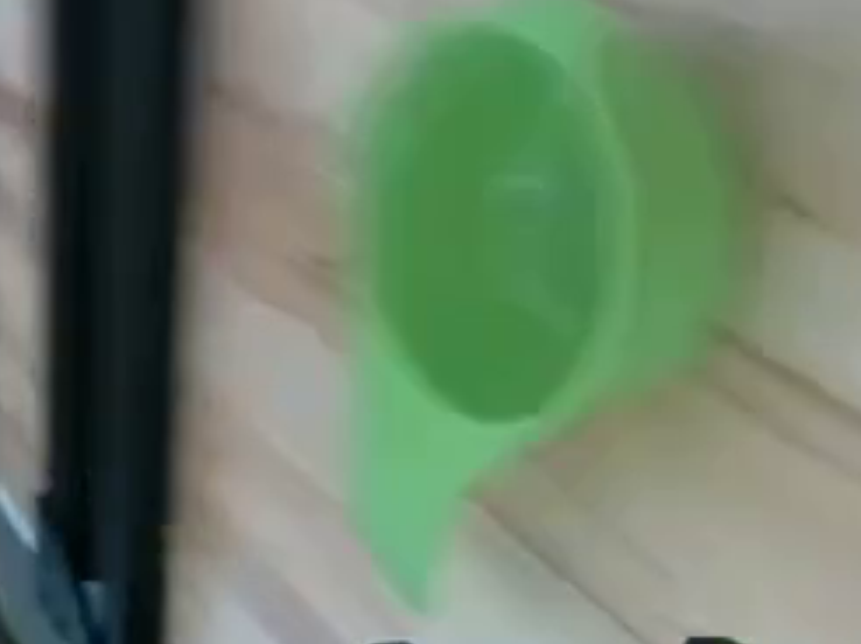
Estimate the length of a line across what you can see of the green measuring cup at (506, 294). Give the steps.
Actual size: about 7.5 cm
Endpoints: (358, 294), (726, 294)
Size in pixels = 726 - 358 = 368 px
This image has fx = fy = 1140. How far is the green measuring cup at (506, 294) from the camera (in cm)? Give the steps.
Depth = focal length * actual size / size in pixels = 1140 * 7.5 / 368 = 23.2 cm
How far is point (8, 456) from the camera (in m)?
0.571
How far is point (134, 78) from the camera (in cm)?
34.7
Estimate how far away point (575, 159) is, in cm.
22.3
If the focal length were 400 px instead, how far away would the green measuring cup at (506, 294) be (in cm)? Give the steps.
Depth = focal length * actual size / size in pixels = 400 * 7.5 / 368 = 8.2 cm
